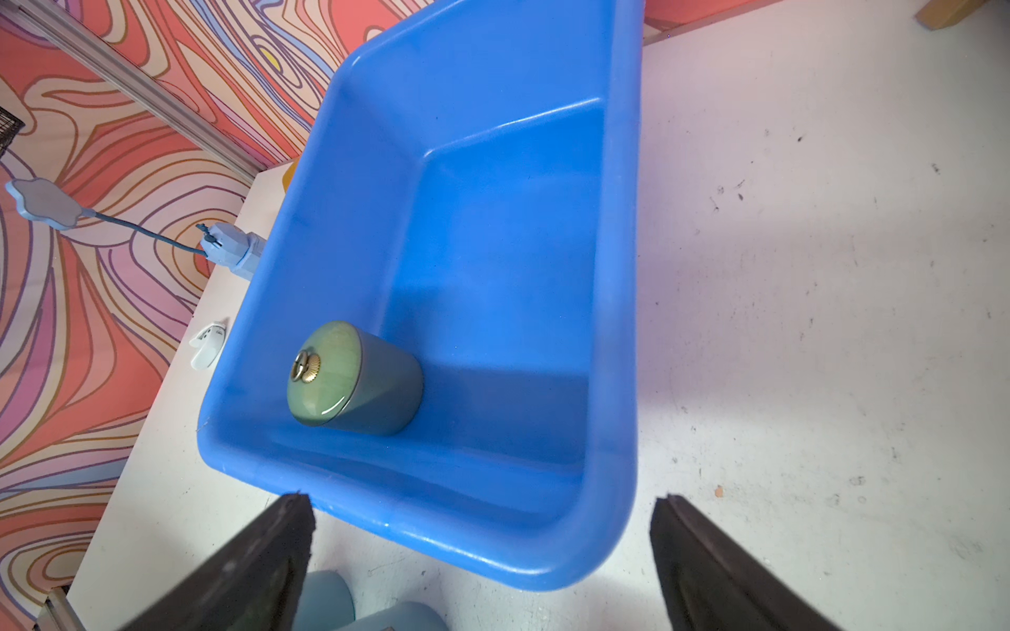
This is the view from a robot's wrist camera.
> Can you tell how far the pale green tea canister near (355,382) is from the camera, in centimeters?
Roughly 26.4 centimeters from the viewpoint.
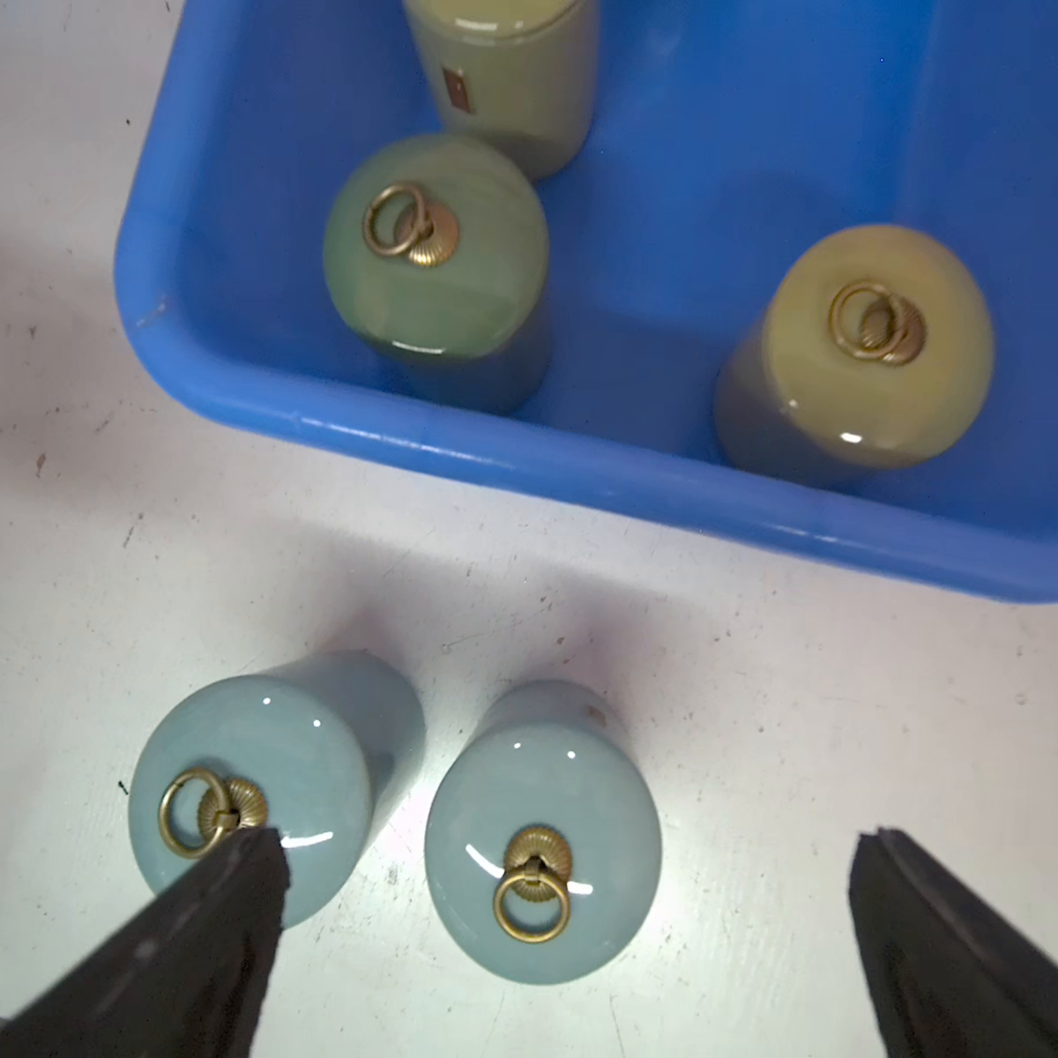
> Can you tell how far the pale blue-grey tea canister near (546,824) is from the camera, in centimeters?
Roughly 18.9 centimeters from the viewpoint.
